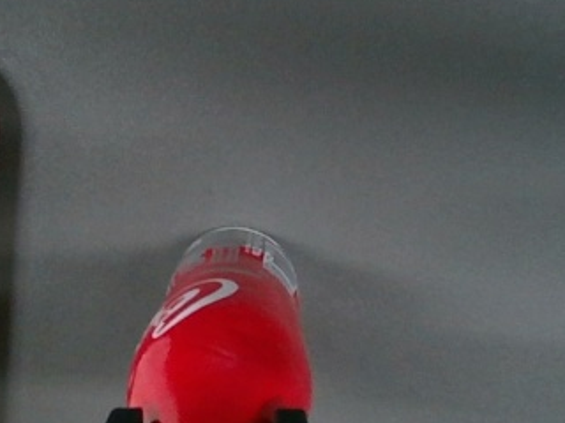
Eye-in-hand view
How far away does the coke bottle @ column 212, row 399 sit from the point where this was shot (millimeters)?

151 mm

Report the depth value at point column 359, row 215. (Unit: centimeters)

29.0 cm

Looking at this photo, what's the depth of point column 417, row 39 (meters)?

0.278 m

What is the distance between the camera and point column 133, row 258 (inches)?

11.4 in

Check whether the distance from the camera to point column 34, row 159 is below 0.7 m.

Yes

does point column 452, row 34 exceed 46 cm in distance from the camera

No

